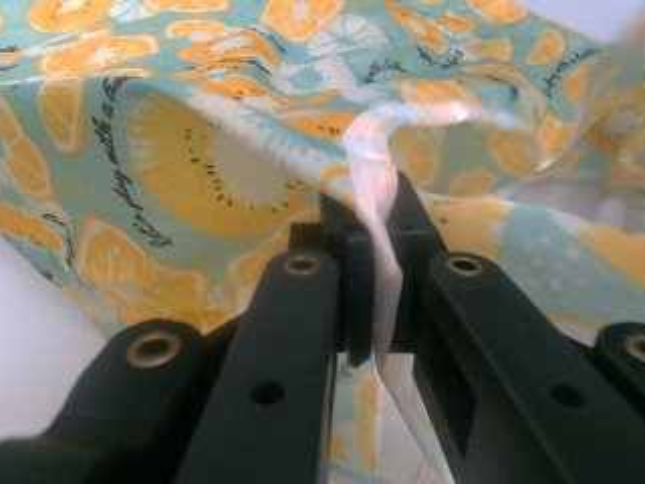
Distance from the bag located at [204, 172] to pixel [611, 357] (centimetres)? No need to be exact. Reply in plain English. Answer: Pixel [611, 357] and the bag located at [204, 172] are 11 centimetres apart.
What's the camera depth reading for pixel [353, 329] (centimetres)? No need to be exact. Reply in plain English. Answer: The camera sees pixel [353, 329] at a depth of 9 centimetres.
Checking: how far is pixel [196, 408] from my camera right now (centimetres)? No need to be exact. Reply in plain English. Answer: As far as I can tell, pixel [196, 408] is 6 centimetres from the camera.
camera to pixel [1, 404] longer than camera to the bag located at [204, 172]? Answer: Yes.
